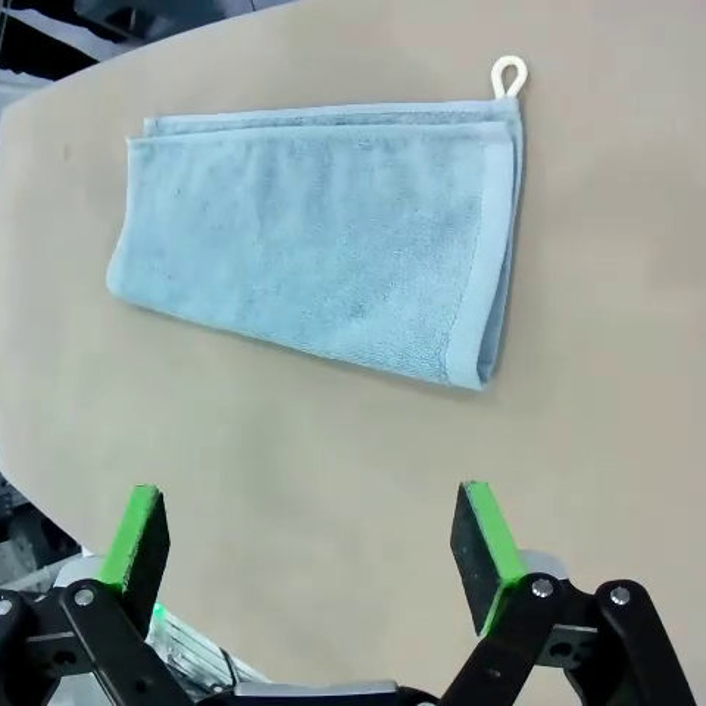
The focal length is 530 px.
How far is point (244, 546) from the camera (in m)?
0.452
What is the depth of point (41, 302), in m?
0.627
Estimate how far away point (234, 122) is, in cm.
40.2
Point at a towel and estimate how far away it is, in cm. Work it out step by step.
Pixel: (325, 236)
Edge pixels: (297, 351), (332, 106)
Span in pixels = √((332 - 297)² + (351 - 106)²) = 247 px
Actual span ≈ 17.7 cm
Depth = focal length · actual span / span in pixels = 530 · 17.7 / 247 = 38.0 cm
